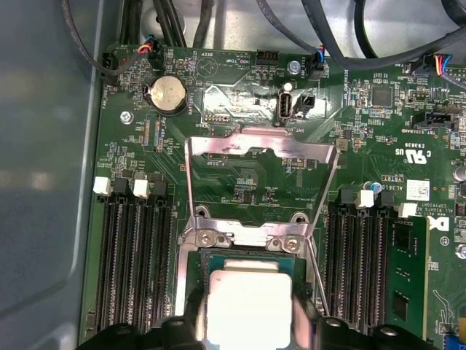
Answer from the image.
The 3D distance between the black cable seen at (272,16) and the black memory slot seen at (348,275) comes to 13.5 cm.
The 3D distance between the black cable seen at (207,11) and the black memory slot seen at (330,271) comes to 17.6 cm.
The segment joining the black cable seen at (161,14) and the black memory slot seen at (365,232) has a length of 18.0 cm.
